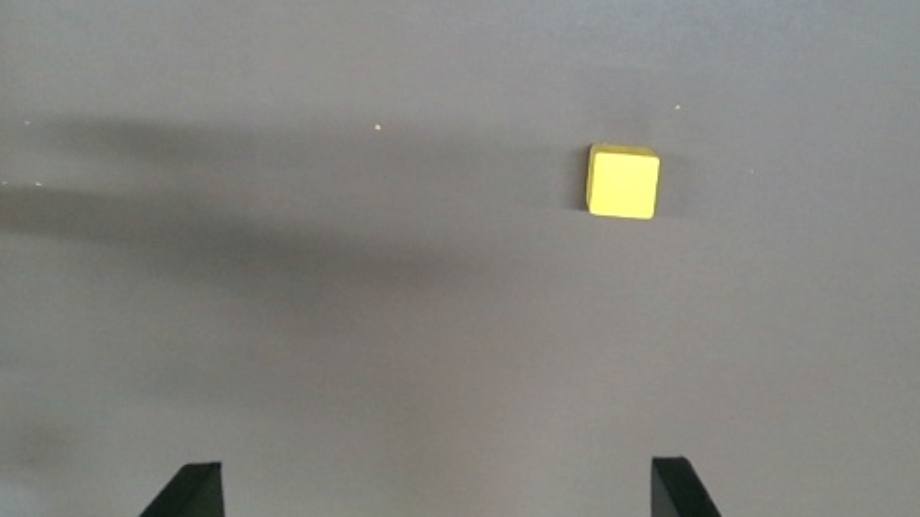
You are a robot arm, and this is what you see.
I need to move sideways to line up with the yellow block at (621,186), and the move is 4.6 inches right.
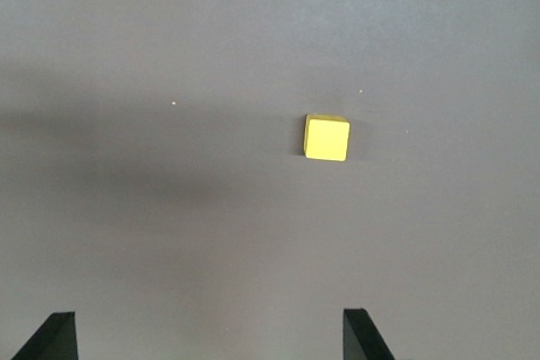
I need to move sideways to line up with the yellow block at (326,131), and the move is 4.7 inches right.
